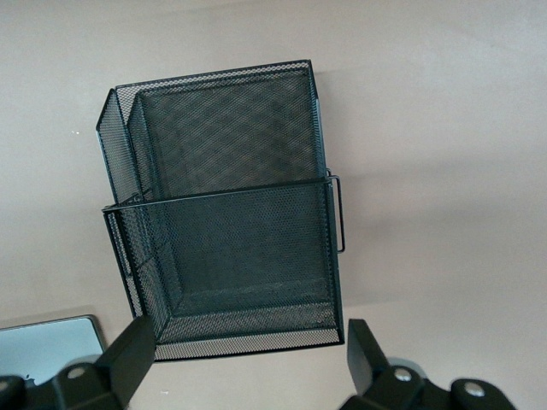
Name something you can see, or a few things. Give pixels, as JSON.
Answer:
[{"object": "black wire-mesh basket", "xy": [226, 213]}]

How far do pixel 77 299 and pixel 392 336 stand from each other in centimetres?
54.2

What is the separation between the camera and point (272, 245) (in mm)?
521

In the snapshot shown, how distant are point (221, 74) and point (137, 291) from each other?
0.292 m

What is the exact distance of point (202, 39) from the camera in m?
0.452

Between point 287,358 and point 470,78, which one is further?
point 287,358

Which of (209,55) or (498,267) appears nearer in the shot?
(209,55)

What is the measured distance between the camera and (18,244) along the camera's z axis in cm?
53.1

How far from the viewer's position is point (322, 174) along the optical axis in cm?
40.6

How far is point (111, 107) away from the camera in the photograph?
389 millimetres

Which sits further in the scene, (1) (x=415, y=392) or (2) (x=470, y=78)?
(2) (x=470, y=78)

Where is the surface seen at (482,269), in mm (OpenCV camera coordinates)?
(335, 102, 531)

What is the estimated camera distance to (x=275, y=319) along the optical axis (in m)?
0.442

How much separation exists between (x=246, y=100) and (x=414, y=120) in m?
0.243

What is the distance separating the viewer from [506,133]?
0.476 metres

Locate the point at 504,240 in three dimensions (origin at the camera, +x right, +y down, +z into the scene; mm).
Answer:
(362, 54, 517)

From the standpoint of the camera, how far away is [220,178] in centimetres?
50.0

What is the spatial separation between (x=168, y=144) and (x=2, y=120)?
24.6 cm
